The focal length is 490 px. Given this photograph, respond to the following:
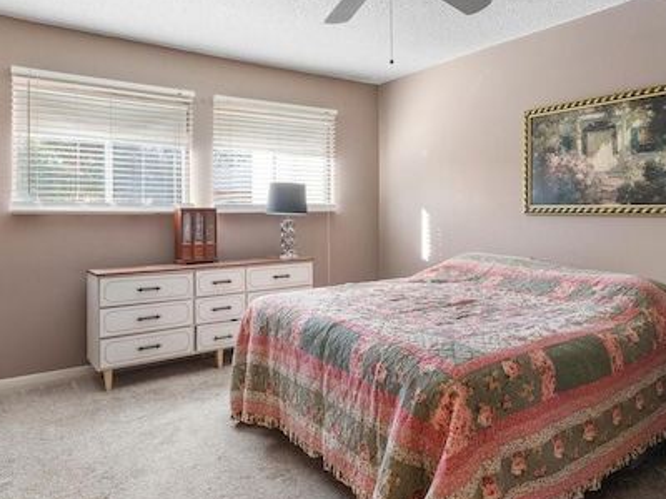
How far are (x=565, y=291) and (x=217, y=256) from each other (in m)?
2.68

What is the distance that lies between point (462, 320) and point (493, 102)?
2323 millimetres

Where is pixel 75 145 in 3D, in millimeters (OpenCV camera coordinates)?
(-1897, -777, 3649)

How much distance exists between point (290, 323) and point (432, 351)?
0.90m

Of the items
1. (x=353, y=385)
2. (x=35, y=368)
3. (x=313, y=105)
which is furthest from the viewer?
(x=313, y=105)

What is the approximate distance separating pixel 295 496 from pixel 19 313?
2514mm

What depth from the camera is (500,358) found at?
1.80 m

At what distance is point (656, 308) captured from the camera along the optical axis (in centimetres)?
249

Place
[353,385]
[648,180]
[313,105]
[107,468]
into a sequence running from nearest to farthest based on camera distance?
[353,385] → [107,468] → [648,180] → [313,105]

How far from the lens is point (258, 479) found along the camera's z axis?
235cm

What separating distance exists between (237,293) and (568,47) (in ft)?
10.1

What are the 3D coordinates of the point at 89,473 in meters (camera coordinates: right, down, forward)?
(-1.14, 1.04, 2.44)

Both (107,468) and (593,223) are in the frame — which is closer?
(107,468)

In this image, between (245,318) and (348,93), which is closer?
(245,318)

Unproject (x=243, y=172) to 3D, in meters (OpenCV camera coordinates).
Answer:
(-0.80, -0.70, 4.41)

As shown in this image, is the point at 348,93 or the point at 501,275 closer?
the point at 501,275

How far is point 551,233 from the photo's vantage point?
3600mm

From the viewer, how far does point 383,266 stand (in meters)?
5.24

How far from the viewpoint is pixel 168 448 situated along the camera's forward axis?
105 inches

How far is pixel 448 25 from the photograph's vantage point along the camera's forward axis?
136 inches

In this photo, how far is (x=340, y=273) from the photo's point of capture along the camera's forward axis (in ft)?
16.5

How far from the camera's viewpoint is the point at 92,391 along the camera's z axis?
3500 mm

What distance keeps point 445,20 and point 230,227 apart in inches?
95.6
